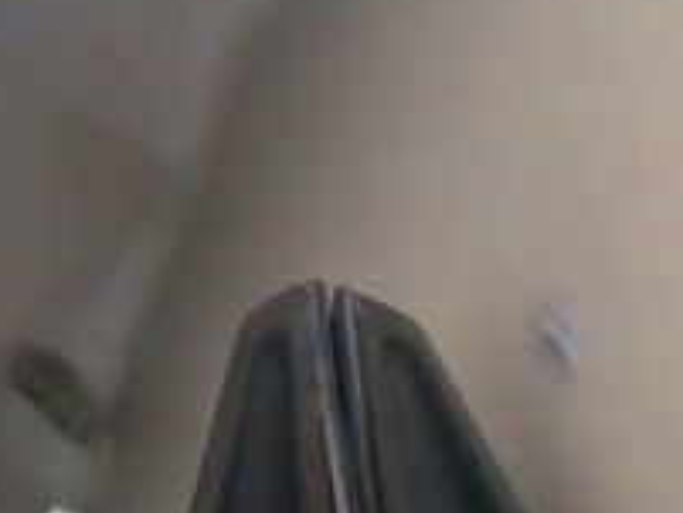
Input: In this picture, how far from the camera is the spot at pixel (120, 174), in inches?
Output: 20.9
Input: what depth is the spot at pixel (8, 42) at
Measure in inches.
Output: 21.6
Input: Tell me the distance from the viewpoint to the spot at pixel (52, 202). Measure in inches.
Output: 19.5
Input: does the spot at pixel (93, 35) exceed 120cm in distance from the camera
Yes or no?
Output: No
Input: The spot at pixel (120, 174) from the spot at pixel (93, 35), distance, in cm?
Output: 6.6
